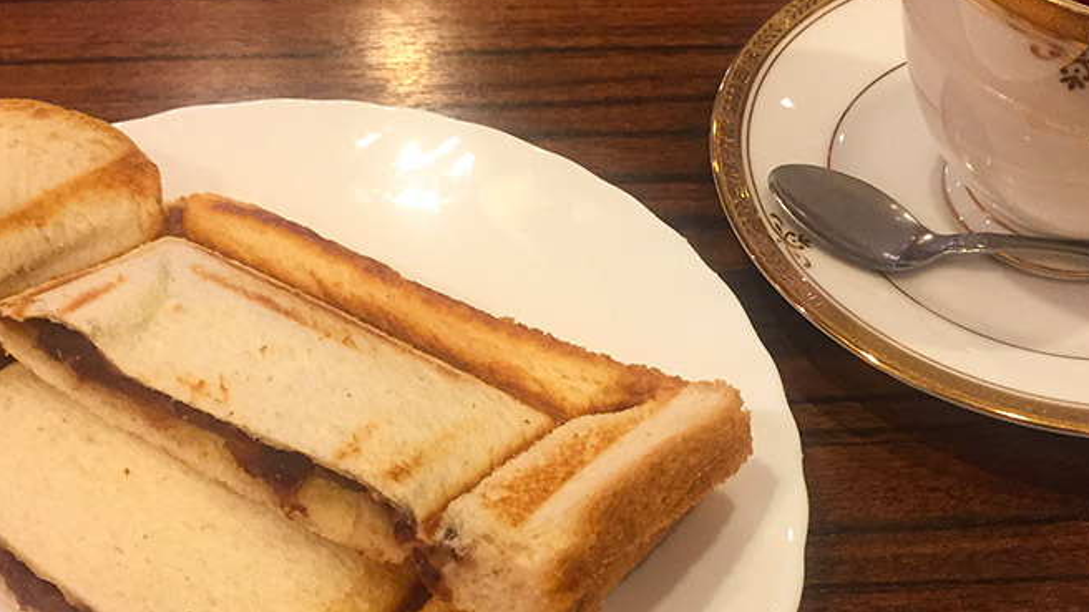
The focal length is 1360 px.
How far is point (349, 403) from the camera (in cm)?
24.4
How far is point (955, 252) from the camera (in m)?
0.275
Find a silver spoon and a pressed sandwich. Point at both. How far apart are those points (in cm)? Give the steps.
Silver spoon: at (918, 244), depth: about 27.3 cm
Pressed sandwich: at (384, 412), depth: about 24.4 cm
Gap in the image plane: about 10.8 cm
Depth gap = 27.3 - 24.4 = 2.9 cm
Distance = sqrt(gap in the image plane^2 + depth gap^2) = sqrt(10.8^2 + 2.9^2) = 11.2 cm
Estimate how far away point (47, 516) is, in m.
0.243
